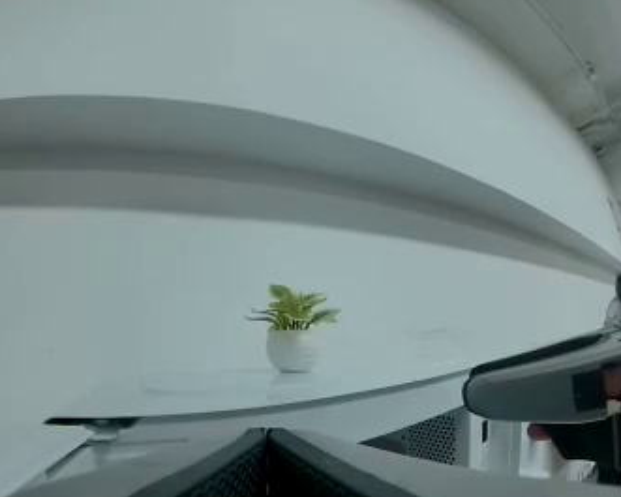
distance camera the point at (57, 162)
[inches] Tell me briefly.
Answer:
Somewhere near 18.6 in.
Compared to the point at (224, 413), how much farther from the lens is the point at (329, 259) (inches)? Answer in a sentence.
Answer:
The point at (329, 259) sits 22.3 in further back.
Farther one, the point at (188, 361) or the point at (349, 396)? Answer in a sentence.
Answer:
The point at (188, 361) is more distant.
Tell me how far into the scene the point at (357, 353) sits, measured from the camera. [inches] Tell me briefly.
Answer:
Approximately 24.8 in.
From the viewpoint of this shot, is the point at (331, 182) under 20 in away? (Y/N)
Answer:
N
